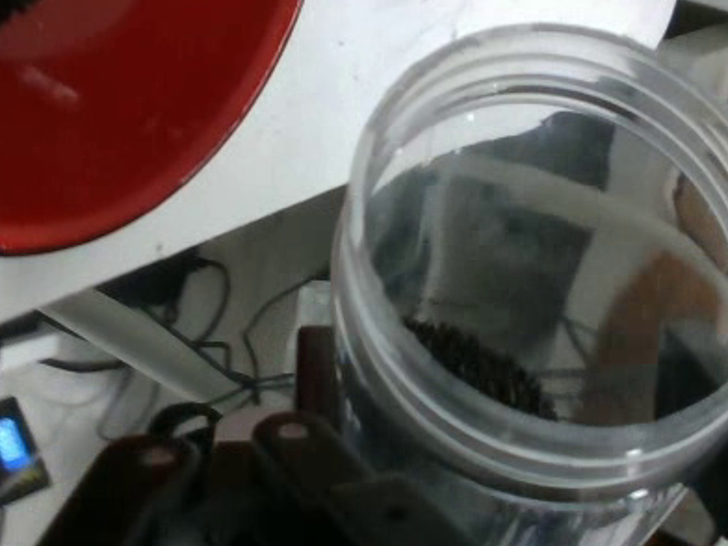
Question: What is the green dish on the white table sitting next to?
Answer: The dish is red, not green; it's near a clear jar.

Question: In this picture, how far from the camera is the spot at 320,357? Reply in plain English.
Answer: As far as I can tell, the spot at 320,357 is 17.6 centimeters from the camera.

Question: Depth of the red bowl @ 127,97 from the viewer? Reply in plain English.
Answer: The red bowl @ 127,97 lies at roughly 29.3 centimeters from the camera.

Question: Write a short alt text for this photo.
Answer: A clear open jar with dark contents near a red dish on a white table, with cables below.

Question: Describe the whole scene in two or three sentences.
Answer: A clear, open jar with a ridged rim is held up close to the camera, with some dark material visible inside it. Beside it, part of a round red dish rests on a white tabletop. Below the table are cables, a pale table leg and a small device with a lit blue screen, while dark gripper parts show at the bottom edge.

